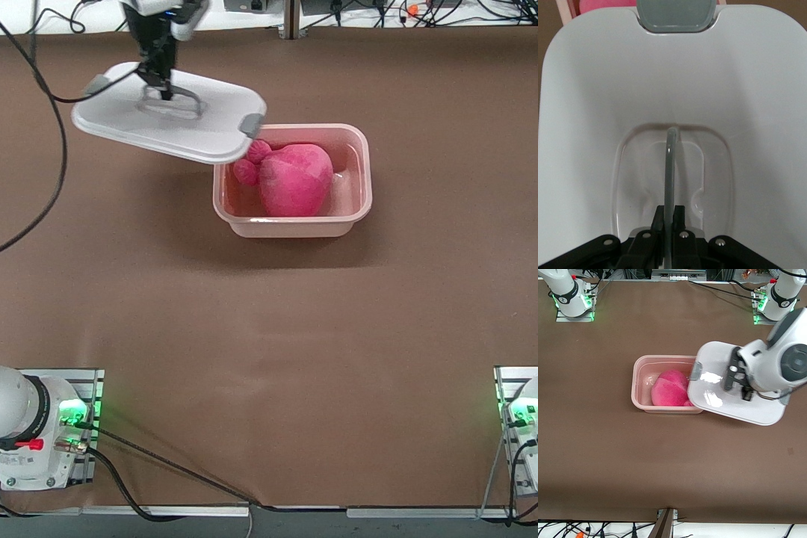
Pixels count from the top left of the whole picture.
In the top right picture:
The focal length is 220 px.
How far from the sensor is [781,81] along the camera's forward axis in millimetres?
165

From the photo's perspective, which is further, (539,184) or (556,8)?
(556,8)

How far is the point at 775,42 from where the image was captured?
16.2 cm

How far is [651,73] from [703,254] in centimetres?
13.3

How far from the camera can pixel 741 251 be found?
10.0cm

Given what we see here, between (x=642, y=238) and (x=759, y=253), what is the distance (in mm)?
114

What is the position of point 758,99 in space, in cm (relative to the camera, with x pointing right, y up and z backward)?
(7.0, 2.8, -17.1)

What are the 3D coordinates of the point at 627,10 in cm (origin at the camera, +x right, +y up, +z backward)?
(-3.4, 9.5, -16.8)

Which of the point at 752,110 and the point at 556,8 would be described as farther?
the point at 556,8

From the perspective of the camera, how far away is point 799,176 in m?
0.164

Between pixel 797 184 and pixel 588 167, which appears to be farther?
pixel 588 167

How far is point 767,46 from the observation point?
163mm

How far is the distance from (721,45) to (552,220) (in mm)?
189

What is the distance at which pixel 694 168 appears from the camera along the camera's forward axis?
185mm

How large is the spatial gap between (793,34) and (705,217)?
16.0 centimetres

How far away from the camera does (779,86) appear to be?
6.52 inches

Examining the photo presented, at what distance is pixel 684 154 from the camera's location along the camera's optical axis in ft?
0.608
